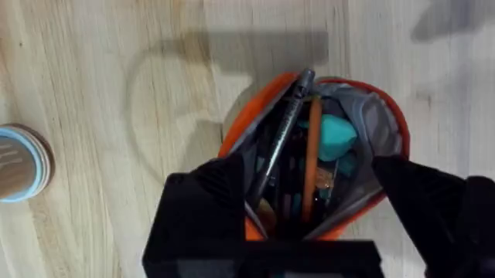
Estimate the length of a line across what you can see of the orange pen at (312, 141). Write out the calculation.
True span: about 11.4 cm
Edges: (307, 222), (316, 97)
Span in the image = sqrt((316 - 307)^2 + (222 - 97)^2) = 125 px
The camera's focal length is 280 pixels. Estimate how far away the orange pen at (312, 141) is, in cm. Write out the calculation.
Distance from the camera = focal length * true span / span in the image = 280 * 11.4 / 125 = 25.5 cm
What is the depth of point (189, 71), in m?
0.284
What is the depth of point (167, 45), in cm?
28.1
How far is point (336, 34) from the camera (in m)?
0.272
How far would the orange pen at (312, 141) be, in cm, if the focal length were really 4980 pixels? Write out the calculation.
Distance from the camera = focal length * true span / span in the image = 4980 * 11.4 / 125 = 454.2 cm
